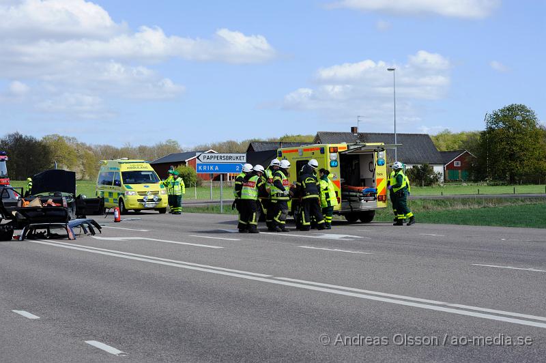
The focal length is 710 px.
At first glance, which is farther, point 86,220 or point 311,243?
point 86,220

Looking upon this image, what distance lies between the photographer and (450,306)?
7.84 m

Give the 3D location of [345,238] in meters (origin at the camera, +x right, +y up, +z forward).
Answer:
(1.74, -1.36, 17.03)

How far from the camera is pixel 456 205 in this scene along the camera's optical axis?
35625 millimetres

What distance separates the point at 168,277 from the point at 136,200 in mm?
21328

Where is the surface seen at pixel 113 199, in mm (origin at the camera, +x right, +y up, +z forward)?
(-7290, -827, 32625)

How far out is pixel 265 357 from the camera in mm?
5828

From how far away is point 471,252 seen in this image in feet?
43.6

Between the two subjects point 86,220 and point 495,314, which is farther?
point 86,220

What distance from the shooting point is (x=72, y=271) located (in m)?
11.4

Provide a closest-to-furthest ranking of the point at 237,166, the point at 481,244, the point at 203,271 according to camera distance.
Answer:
the point at 203,271 → the point at 481,244 → the point at 237,166

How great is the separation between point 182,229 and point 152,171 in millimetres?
12884

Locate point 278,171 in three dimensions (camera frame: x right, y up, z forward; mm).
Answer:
(139, 269, 19406)

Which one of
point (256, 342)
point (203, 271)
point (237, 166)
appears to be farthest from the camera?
point (237, 166)

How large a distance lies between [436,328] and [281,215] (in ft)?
42.1

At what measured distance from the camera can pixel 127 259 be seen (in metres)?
13.0

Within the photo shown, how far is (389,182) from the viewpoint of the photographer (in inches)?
842

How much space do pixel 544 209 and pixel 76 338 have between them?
92.5 feet

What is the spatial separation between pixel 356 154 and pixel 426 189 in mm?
54222

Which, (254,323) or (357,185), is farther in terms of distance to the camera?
(357,185)

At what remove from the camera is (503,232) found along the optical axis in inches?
727

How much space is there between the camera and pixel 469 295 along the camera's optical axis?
8.47 metres

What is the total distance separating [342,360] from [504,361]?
126cm
